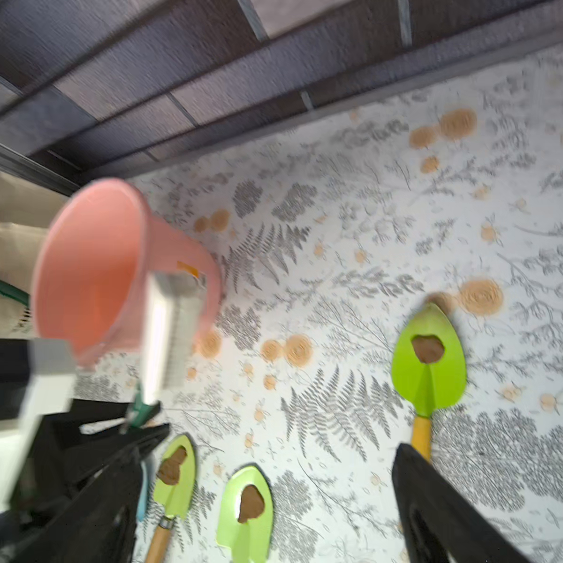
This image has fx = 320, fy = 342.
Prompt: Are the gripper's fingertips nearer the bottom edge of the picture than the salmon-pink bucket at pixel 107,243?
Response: Yes.

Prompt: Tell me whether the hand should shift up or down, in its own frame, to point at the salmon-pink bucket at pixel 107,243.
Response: In the gripper's own frame, pointing straight at the salmon-pink bucket at pixel 107,243 requires the gripper to move down.

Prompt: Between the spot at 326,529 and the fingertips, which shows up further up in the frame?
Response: The fingertips are further up in the frame.

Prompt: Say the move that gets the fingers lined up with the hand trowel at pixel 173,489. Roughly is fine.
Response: Approximately 13 cm to the left and 36 cm down.

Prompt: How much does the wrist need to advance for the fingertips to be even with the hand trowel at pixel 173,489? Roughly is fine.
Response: 22 cm more.

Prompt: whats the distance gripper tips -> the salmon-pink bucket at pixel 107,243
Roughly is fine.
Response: 45 cm away.

